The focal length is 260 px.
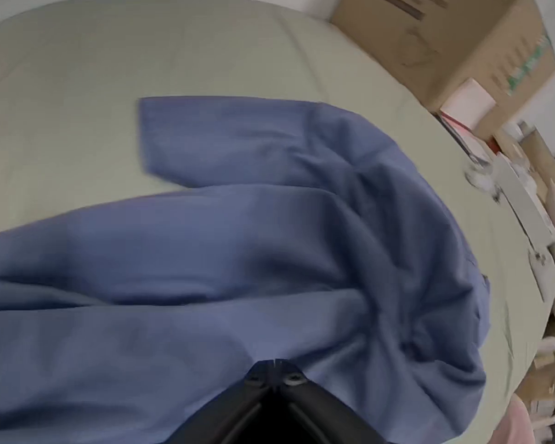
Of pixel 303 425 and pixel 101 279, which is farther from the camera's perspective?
pixel 101 279

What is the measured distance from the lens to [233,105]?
258mm

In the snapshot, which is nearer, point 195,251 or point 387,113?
point 195,251

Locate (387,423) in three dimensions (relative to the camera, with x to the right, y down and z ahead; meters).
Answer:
(0.076, 0.132, 0.129)

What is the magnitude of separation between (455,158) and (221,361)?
583mm

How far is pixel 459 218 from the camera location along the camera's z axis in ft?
1.100

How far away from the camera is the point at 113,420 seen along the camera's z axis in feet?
0.316

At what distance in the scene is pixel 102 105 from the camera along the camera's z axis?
0.206 meters

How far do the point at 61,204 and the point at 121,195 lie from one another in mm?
47

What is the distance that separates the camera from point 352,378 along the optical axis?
15.1 centimetres

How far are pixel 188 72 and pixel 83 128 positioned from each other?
5.83 inches

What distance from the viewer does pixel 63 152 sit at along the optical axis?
0.545ft

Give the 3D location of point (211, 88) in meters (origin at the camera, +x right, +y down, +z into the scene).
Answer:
(-0.074, -0.155, 0.272)

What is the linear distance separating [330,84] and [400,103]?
0.213 m

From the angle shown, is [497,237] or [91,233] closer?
[91,233]

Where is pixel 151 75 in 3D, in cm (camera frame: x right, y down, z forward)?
(-14.3, -17.5, 25.4)

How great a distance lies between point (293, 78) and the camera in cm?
35.3

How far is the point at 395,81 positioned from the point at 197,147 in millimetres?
650

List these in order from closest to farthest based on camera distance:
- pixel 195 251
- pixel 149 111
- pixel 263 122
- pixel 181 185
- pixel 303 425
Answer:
pixel 303 425 < pixel 195 251 < pixel 181 185 < pixel 149 111 < pixel 263 122

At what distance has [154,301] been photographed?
0.146m

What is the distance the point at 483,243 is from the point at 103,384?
19.43 inches

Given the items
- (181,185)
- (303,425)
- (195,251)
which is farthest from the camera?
(181,185)

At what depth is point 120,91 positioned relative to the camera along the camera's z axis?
22.4cm
